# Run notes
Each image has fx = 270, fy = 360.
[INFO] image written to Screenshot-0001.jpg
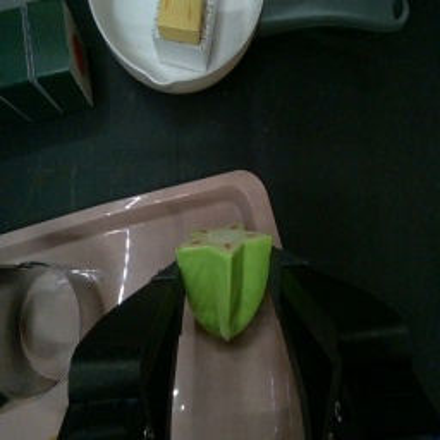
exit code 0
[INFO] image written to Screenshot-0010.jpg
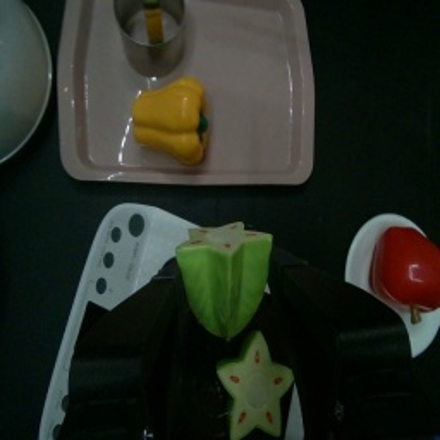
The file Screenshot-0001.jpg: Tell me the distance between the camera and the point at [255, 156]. 0.192 metres
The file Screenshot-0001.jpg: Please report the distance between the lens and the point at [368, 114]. 0.199 metres
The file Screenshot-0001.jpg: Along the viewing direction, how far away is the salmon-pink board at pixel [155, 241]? 0.180 metres
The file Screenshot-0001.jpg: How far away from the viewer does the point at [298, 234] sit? 0.191 metres
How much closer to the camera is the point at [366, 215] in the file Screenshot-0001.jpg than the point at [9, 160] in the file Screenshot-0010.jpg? 0.036 metres
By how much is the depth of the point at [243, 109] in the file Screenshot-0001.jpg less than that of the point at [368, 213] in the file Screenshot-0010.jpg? 0.078 metres
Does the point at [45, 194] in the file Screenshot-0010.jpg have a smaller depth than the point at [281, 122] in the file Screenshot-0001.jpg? No
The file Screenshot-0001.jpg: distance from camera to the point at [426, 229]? 0.194 metres
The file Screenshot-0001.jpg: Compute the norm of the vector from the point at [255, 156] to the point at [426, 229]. 0.131 metres
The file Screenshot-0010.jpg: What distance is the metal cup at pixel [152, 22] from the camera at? 0.209 metres
